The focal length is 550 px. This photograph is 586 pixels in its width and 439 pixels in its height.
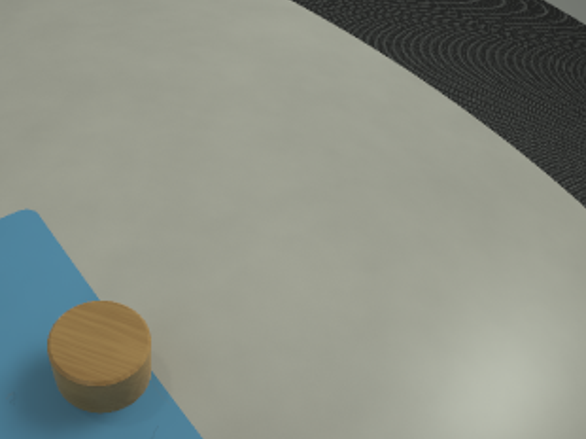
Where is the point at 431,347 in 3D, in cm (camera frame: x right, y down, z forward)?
(6.7, 5.8, 25.3)

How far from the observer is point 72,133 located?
32.8 centimetres

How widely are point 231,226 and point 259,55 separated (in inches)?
8.50

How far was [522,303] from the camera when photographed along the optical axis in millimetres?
289

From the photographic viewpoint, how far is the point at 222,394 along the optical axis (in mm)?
213

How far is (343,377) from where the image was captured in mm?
230

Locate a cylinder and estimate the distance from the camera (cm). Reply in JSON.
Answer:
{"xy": [101, 356], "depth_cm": 18.7}

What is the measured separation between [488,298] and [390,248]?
6.0cm

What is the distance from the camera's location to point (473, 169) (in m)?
0.380

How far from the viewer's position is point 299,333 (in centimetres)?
24.3

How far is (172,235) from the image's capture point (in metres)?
0.275

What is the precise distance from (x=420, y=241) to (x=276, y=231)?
0.083 metres

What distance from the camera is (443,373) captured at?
24.3cm

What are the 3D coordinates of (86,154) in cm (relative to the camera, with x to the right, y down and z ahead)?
(-12.2, -4.1, 31.4)
